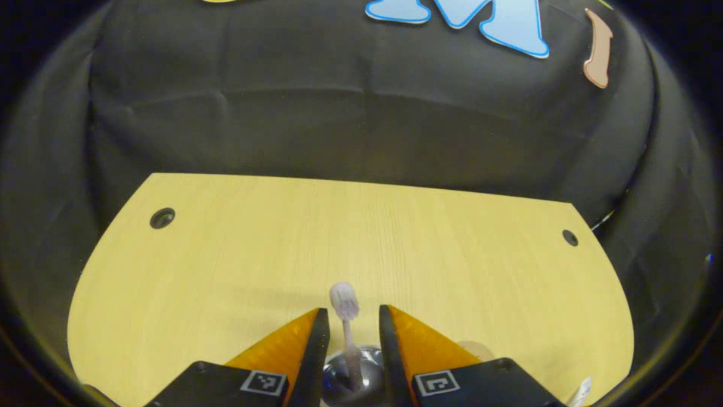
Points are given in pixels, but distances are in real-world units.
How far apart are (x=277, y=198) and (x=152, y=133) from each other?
0.48 meters

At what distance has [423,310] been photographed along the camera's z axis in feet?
0.88

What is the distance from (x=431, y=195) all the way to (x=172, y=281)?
47.7cm

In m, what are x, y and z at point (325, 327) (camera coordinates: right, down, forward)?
(-0.020, 0.083, 0.124)

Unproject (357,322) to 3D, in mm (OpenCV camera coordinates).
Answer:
(-3, 158, 249)

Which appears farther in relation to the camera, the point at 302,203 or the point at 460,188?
the point at 460,188

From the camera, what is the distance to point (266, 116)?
0.45 m

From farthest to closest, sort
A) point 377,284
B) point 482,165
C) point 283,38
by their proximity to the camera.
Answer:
point 482,165 → point 283,38 → point 377,284

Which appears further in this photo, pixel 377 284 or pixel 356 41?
pixel 356 41

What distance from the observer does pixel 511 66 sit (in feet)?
1.18

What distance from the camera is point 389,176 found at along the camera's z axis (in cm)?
53.3

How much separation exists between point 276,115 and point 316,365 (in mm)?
495

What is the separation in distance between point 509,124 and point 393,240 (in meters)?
0.40

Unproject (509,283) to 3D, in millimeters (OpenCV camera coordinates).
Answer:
(231, 139, 303)

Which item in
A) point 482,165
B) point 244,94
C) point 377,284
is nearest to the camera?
point 377,284

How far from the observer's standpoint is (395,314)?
135 millimetres

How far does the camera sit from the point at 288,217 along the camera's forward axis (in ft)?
1.23

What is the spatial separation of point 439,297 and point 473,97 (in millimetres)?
429

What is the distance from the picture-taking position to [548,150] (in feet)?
1.54

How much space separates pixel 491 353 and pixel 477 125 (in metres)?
0.47

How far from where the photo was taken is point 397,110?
1.453 feet

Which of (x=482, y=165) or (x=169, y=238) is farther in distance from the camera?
(x=482, y=165)

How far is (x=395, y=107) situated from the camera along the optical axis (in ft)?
1.44
